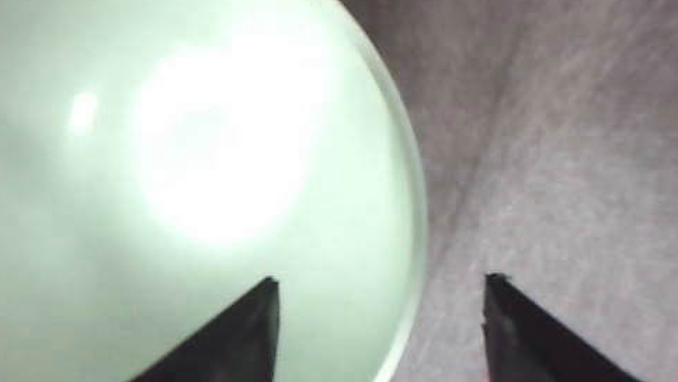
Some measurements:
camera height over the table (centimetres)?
18.0
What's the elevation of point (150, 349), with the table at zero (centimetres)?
1.7
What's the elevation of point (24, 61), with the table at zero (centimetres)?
2.8
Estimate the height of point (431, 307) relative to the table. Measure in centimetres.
0.0
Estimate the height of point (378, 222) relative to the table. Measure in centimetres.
2.0
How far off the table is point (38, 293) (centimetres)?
2.7
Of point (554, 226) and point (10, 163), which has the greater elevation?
point (10, 163)
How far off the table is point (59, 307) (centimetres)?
2.5
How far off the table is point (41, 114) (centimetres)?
2.0
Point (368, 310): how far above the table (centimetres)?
3.1
